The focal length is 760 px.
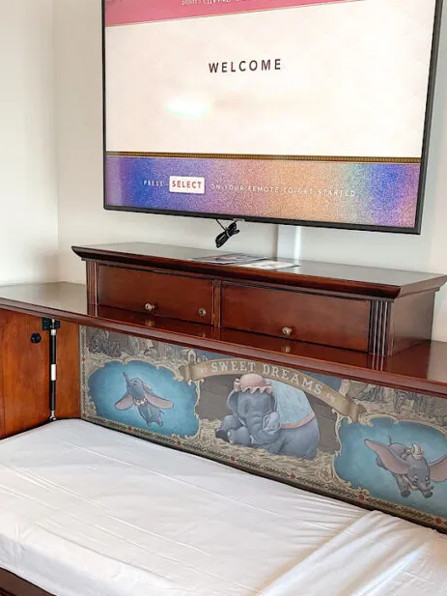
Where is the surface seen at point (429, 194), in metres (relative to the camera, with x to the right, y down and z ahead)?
(0.61, -0.30, 2.24)

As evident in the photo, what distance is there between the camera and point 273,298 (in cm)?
217

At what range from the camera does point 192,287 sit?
2354 millimetres

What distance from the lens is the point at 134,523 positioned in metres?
2.16

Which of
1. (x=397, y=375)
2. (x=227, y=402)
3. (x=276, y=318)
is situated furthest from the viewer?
(x=227, y=402)

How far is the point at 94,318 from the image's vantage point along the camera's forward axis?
7.98 feet

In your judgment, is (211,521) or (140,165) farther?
(140,165)

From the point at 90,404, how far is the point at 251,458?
2.84ft

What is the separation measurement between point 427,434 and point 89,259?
1.26 meters

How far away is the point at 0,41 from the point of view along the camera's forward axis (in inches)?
119

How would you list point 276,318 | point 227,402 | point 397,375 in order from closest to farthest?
point 397,375, point 276,318, point 227,402

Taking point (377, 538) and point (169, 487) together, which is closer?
point (377, 538)

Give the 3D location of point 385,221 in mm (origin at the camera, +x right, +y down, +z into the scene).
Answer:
(464, -217, 2168)

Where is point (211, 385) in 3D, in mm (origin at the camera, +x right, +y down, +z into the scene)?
(-42, 319, 2731)

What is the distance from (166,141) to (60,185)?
31.7 inches

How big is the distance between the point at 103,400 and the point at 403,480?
1366 millimetres

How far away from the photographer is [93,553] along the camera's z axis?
2.00 metres

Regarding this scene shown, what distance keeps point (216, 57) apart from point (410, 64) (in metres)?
0.66

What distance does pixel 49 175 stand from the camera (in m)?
3.24

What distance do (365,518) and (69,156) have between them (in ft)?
6.28

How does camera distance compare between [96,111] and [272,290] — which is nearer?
[272,290]

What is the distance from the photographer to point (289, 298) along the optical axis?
2138 millimetres

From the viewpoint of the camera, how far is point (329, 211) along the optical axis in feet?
7.46
